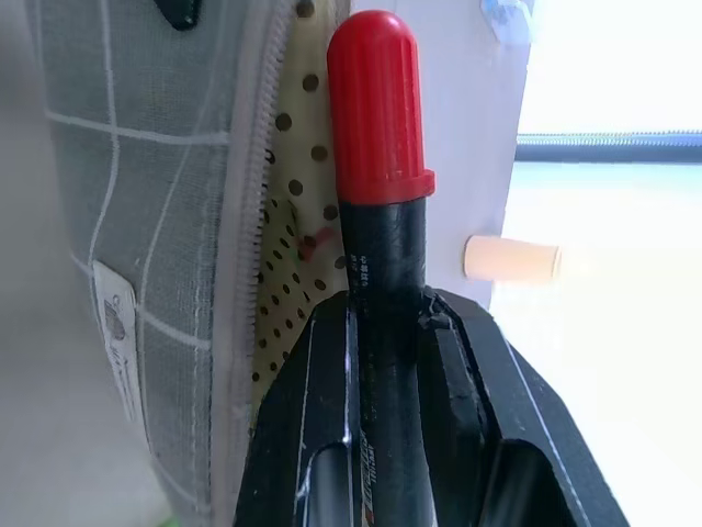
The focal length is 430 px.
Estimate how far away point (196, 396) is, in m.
0.099
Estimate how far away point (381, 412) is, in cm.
9.3
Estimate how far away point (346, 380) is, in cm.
6.6
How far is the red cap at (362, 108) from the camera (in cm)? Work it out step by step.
Real span ≈ 1.7 cm
Edge pixels: (331, 111), (420, 104)
Apparent span = √((420 - 331)² + (111 - 104)²) = 89 px
Distance = focal length × real span / apparent span = 430 × 1.7 / 89 = 8.2 cm
